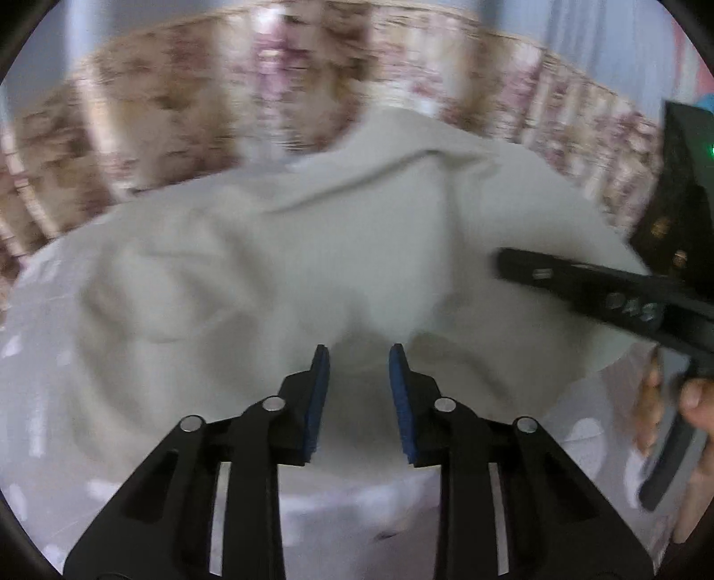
[request] Which one is less deep in the scene, pixel x=139, y=283 or pixel x=563, y=271?
[reply] Pixel x=563, y=271, by the look of it.
[request] So how far away from us is pixel x=128, y=315 in this picture?
[reply] Roughly 14.0 cm.
[request] which is deeper pixel x=541, y=266 or pixel x=230, y=208
[reply] Pixel x=230, y=208, by depth.
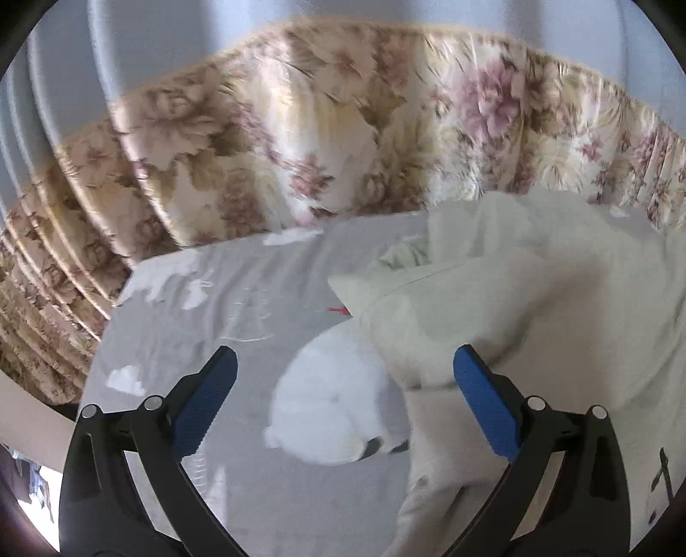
[request] Which one is less deep in the scene, pixel x=310, y=429 or pixel x=257, y=347?
[reply] Pixel x=310, y=429, by the look of it.
[request] So how far away from us is pixel x=191, y=209 in this picture?
[reply] Roughly 33.5 cm.
[request] which is deeper pixel x=197, y=187 or pixel x=145, y=426
[reply] Pixel x=197, y=187, by depth.
